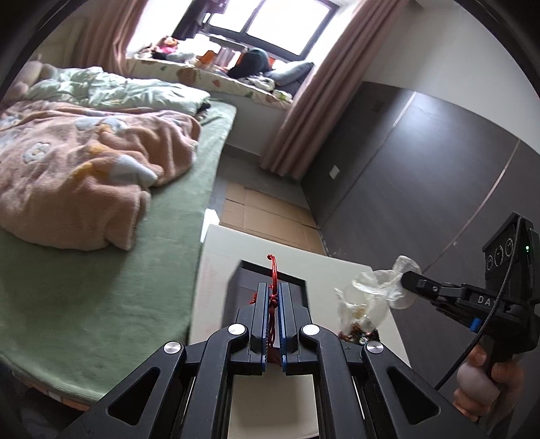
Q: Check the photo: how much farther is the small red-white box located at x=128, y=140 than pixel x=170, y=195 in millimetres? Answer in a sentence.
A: I can't spot any small red-white box.
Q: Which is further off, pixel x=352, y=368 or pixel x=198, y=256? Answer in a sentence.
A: In terms of distance to the camera, between pixel x=352, y=368 and pixel x=198, y=256 the larger belongs to pixel x=198, y=256.
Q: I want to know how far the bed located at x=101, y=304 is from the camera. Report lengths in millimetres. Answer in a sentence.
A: The camera is separated from the bed located at x=101, y=304 by 180 mm.
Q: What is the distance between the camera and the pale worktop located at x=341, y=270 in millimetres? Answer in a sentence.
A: The depth at the pale worktop located at x=341, y=270 is 456 mm.
